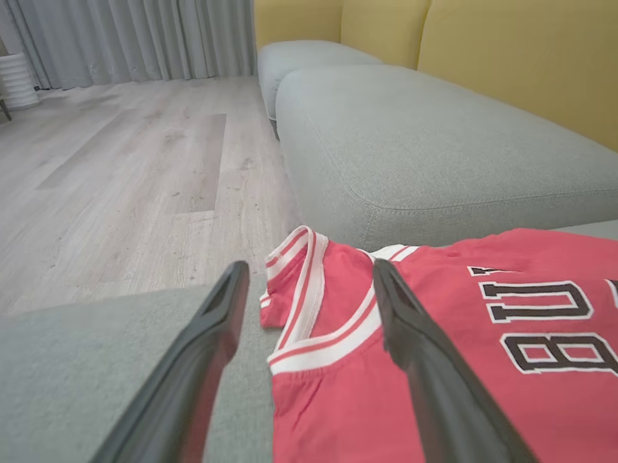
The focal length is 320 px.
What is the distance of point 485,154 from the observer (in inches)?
20.05

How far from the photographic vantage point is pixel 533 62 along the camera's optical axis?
790 mm

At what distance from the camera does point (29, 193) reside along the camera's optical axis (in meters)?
1.181

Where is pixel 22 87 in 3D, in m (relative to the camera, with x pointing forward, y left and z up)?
(2.189, 2.044, 1.030)

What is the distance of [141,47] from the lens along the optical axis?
9.202ft

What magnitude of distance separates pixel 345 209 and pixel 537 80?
0.691 metres

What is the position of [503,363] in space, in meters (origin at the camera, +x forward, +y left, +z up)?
(0.182, -0.116, -0.079)

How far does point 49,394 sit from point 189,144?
5.091ft

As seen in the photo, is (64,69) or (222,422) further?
(64,69)

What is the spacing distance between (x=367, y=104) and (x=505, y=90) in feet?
1.478

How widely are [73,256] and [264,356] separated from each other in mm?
931

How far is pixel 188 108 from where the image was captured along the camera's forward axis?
2115 millimetres

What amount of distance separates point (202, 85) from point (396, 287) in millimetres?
3074

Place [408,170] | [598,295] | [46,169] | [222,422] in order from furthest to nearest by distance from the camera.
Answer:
[46,169] > [408,170] > [598,295] > [222,422]

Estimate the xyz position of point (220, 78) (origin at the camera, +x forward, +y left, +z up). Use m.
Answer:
(2.962, 0.820, 1.424)

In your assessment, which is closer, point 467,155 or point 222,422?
point 222,422

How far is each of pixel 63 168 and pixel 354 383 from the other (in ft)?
5.455

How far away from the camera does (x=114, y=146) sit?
5.146ft

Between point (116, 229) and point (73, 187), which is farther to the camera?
point (73, 187)

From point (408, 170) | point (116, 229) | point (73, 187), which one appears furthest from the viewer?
point (73, 187)

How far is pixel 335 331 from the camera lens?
204mm

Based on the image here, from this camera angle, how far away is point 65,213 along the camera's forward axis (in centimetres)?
105.6

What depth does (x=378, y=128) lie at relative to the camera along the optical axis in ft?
1.997
